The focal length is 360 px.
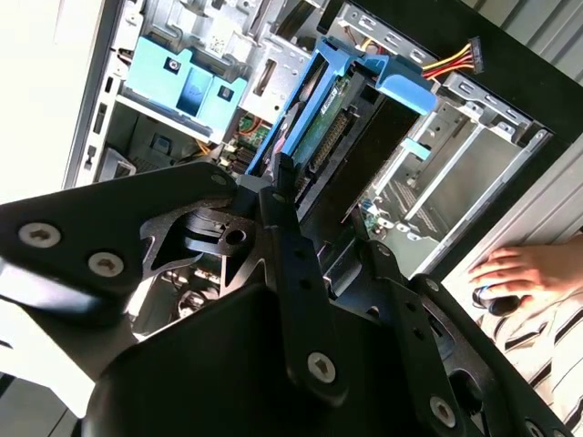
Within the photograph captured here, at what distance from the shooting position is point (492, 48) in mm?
253

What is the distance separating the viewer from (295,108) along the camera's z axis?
18.5cm

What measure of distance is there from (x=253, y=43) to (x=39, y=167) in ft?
1.27

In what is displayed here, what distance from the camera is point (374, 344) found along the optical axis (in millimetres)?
85

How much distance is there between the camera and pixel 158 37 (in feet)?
0.85

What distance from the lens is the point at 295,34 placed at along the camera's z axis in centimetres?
27.2

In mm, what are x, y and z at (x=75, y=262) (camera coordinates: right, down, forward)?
(-40, 8, 66)

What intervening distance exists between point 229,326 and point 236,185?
5.8 cm

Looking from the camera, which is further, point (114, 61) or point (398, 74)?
point (114, 61)

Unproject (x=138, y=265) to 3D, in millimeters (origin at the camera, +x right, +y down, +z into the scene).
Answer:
(-30, 10, 72)

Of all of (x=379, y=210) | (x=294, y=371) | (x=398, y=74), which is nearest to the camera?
(x=294, y=371)

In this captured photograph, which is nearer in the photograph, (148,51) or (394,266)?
(394,266)

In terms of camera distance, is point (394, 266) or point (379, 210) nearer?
point (394, 266)

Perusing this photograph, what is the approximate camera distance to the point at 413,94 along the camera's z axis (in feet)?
0.39

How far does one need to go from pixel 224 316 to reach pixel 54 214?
0.04 meters

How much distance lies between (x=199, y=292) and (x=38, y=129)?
0.29 metres

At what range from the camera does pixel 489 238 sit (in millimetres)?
544

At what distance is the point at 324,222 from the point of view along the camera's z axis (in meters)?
0.14

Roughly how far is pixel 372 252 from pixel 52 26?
0.46m

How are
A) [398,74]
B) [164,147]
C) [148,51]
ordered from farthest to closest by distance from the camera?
[164,147] → [148,51] → [398,74]

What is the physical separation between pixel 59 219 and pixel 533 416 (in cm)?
11.3

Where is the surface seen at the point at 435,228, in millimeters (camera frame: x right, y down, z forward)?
(154, 12, 381)

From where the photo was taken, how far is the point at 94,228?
74mm
